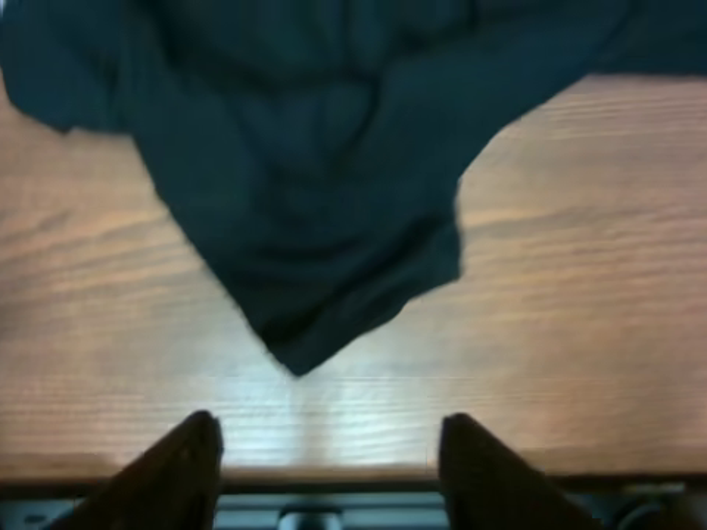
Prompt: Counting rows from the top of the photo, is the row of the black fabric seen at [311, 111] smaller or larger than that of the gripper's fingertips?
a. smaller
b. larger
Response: a.

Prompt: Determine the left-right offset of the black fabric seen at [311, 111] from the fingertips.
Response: 1.3 cm to the left.

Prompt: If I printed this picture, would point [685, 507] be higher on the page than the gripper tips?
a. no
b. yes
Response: a.

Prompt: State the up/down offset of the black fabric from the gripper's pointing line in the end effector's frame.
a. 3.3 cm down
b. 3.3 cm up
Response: b.

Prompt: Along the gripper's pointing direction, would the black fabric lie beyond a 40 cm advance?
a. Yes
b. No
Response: b.

